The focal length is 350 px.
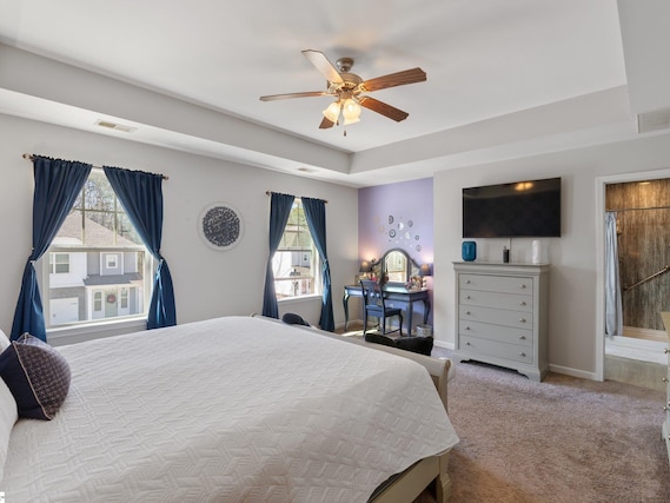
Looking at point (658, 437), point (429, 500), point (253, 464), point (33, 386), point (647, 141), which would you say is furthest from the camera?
point (647, 141)

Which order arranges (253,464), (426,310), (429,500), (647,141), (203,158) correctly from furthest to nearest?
(426,310) → (203,158) → (647,141) → (429,500) → (253,464)

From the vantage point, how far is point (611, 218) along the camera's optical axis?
16.0ft

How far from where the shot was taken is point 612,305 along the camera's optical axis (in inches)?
187

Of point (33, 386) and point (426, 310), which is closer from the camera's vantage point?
point (33, 386)

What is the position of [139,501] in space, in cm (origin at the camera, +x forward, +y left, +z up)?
(94, 52, -66)

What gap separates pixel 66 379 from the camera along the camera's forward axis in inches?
57.9

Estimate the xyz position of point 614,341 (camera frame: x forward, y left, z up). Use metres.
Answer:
(4.66, -3.88, -1.24)

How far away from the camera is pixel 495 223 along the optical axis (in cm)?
398

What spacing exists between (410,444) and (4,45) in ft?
11.5

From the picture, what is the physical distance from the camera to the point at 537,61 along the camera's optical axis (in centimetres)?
241

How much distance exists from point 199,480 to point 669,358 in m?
2.67

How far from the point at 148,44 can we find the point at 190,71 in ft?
1.19

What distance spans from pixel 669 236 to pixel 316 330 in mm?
5282

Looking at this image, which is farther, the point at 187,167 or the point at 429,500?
the point at 187,167

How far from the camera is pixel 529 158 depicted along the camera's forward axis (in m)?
3.80

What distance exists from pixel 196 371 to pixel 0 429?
74cm

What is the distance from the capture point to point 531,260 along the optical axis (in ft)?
12.3

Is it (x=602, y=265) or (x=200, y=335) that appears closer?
(x=200, y=335)

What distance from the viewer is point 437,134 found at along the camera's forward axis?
3908 millimetres

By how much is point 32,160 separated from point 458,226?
14.4ft

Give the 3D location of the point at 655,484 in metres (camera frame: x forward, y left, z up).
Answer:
(1.89, -1.82, -1.32)

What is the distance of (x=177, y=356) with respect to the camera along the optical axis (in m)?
1.97
